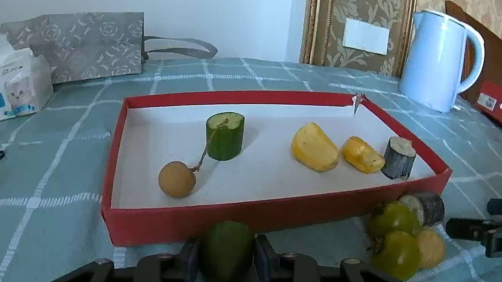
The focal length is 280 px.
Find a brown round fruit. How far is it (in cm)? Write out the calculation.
Location: (177, 179)
Opposite edges: (161, 170), (192, 190)
Size in pixels = √((192 − 161)² + (190 − 170)²) = 37 px
Physical size ≈ 2.8 cm
Depth = focal length × physical size / size in pixels = 280 × 2.8 / 37 = 21.2 cm
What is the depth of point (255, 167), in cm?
25.6
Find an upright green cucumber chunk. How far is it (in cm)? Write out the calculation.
Location: (225, 136)
Opposite edges: (224, 160), (225, 112)
Size in pixels = √((225 − 224)² + (160 − 112)²) = 48 px
Physical size ≈ 4.5 cm
Depth = focal length × physical size / size in pixels = 280 × 4.5 / 48 = 26.2 cm
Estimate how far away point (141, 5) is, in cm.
65.0
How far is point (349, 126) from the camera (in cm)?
35.0
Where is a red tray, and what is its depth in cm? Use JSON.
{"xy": [278, 216], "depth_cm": 18.5}
